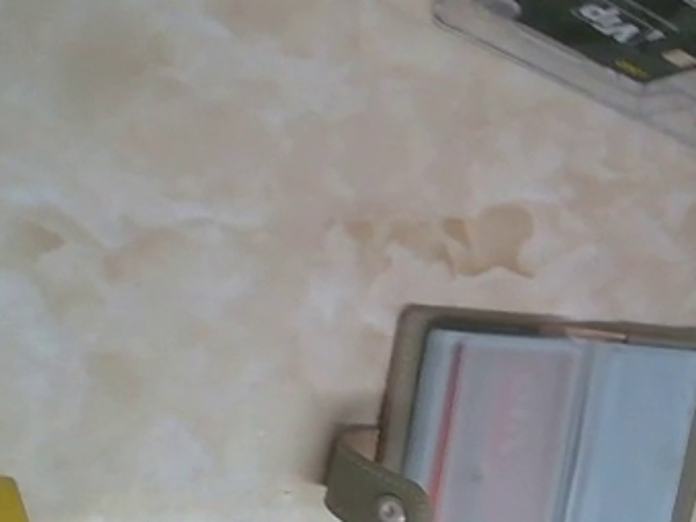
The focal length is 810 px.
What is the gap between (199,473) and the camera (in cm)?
25.3

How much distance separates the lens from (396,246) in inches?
10.67

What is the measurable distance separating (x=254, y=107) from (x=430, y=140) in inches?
2.46

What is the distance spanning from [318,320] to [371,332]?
0.80 inches

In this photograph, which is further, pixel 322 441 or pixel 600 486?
pixel 600 486

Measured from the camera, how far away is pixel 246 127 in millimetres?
244

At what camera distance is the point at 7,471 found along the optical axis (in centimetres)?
22.9

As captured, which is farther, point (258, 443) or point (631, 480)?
point (631, 480)

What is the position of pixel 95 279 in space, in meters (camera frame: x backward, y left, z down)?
(-0.232, 0.070, 0.005)

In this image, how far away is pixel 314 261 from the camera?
10.20 inches

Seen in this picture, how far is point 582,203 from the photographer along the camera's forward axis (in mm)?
303

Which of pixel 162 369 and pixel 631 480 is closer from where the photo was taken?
pixel 162 369

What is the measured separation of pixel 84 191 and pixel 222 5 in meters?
0.066

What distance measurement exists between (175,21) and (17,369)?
105 millimetres

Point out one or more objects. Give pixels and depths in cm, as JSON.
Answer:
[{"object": "card holder", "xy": [537, 459], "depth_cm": 29.8}, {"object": "table", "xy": [80, 142], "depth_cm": 22.5}, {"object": "reddish card", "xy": [477, 449], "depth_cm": 28.6}]

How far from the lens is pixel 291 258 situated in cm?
25.6

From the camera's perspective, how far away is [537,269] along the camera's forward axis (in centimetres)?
29.8

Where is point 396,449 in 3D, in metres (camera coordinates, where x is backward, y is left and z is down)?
(-0.277, -0.017, 0.064)
